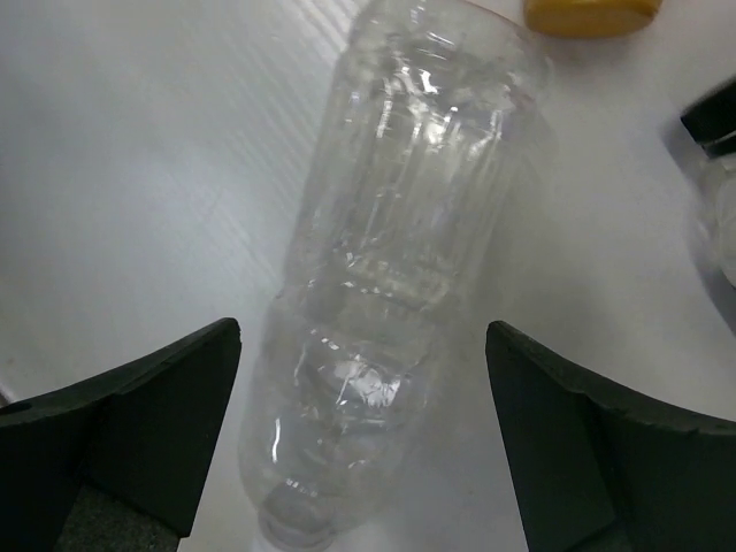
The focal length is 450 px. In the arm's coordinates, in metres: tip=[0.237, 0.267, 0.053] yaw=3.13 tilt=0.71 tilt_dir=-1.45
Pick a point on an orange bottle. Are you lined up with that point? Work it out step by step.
Orange bottle: at (558, 17)
Going straight down, the gripper lands at: (375, 302)
Gap right in the picture ≈ 0.060 m
Gap up in the picture ≈ 0.098 m
Picture right, in the arm's axes = (cos(yaw), sin(yaw)) = (cos(3.13), sin(3.13)) = (-1.000, 0.012)
Picture up, in the arm's axes = (-sin(yaw), cos(yaw)) = (-0.012, -1.000)
Move = gap right × picture right + gap up × picture up = 0.060 × (-1.000, 0.012) + 0.098 × (-0.012, -1.000) = (-0.061, -0.097) m
Goal = tip + move = (0.237, 0.267) + (-0.061, -0.097) = (0.176, 0.170) m
Distance to move = √((-0.061)² + (-0.097)²) = 0.115 m
Lined up (within 0.02 m)? 0.115 ≥ 0.02, so no
